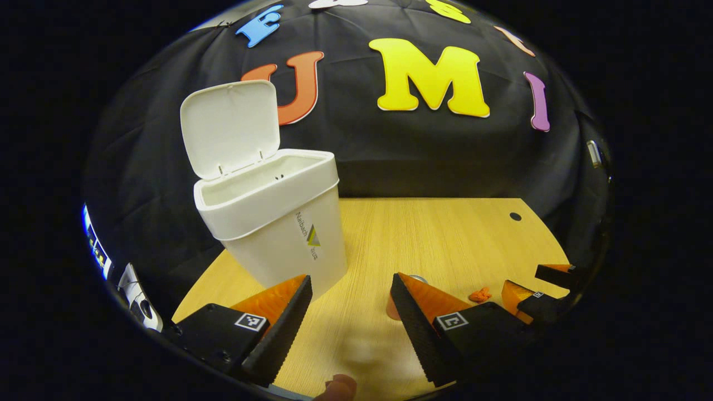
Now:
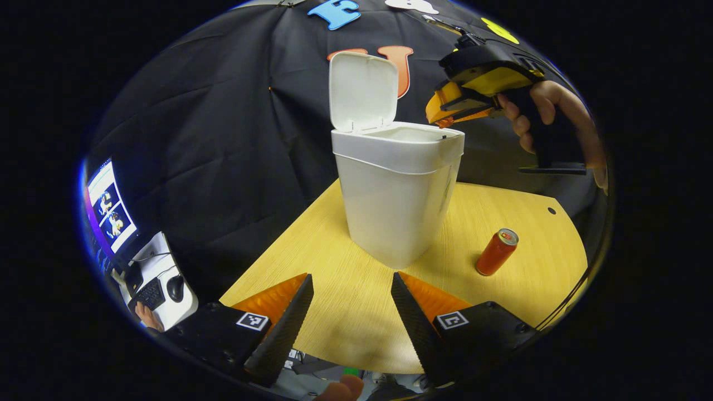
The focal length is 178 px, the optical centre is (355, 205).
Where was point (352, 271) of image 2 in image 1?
hidden
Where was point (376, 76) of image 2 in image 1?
[245, 105]
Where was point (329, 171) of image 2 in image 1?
hidden
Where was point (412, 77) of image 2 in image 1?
[321, 85]
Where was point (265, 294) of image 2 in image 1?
on the gripper
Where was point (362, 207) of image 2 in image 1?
[240, 252]
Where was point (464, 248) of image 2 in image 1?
[379, 284]
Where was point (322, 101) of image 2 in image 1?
hidden
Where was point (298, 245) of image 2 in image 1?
[217, 280]
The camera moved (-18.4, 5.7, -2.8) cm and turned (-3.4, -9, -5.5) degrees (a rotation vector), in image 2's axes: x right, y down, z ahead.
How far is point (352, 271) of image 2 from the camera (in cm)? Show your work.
Match in image 1: hidden, so can't triangulate
Depth by eye ≈ 34.7 cm
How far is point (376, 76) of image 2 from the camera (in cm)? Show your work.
Match in image 1: (245, 105)
Lens distortion: too large to triangulate
Depth by eye ≈ 25.9 cm
